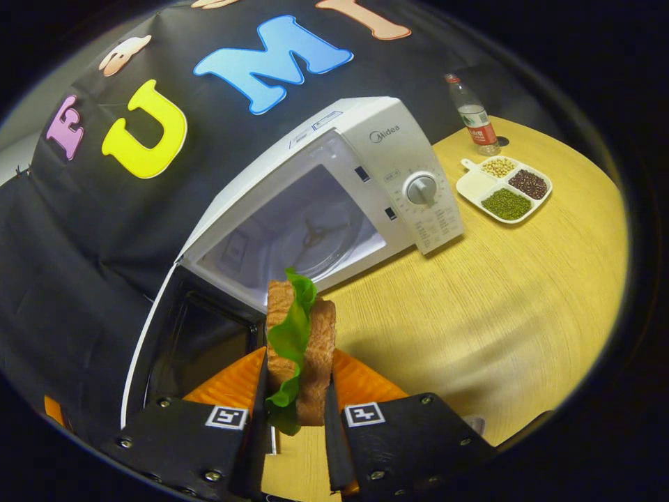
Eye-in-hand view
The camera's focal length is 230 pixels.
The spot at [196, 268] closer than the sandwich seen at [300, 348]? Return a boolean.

false

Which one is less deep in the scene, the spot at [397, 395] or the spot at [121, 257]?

the spot at [397, 395]

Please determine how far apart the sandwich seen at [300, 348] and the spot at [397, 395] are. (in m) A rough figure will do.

0.06 m

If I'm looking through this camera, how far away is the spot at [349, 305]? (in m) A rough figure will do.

0.36 m

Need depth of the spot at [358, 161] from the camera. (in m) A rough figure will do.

0.22 m

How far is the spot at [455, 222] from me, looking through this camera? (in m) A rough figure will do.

0.29 m

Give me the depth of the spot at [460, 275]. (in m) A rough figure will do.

0.28 m

